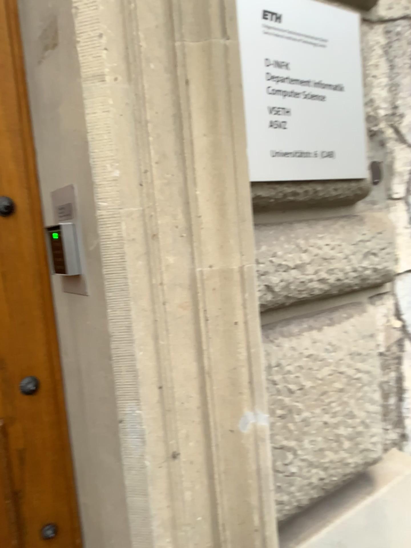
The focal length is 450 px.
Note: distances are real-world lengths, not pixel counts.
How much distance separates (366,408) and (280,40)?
0.94m

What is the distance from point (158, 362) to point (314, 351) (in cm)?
44

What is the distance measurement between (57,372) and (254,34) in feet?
2.84

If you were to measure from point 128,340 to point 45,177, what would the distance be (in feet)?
1.35

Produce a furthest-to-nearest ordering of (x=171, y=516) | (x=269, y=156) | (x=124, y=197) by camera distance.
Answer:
1. (x=269, y=156)
2. (x=171, y=516)
3. (x=124, y=197)

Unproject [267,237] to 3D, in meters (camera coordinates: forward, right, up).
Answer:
(1.02, 0.14, 0.07)

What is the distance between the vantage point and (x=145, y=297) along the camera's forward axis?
0.80m

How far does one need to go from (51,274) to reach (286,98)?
64 centimetres

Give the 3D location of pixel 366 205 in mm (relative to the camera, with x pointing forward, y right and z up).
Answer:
(1267, 453, 175)

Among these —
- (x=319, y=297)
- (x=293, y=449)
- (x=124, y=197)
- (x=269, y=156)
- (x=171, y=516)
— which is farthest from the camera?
(x=319, y=297)

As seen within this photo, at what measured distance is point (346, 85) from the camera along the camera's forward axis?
1.10m

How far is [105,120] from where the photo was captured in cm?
76

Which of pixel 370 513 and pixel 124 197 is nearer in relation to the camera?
pixel 124 197

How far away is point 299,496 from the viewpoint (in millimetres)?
1060

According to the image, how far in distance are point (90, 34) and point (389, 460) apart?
4.23ft

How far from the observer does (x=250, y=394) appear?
0.87 m

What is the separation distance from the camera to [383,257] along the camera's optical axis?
124cm

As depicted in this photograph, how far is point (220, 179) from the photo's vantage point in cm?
82

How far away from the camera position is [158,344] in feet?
2.67

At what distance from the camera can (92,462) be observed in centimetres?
98

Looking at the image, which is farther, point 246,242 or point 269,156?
point 269,156

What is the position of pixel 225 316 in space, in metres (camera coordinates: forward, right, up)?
(0.85, 0.04, -0.09)

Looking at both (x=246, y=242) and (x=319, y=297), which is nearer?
(x=246, y=242)
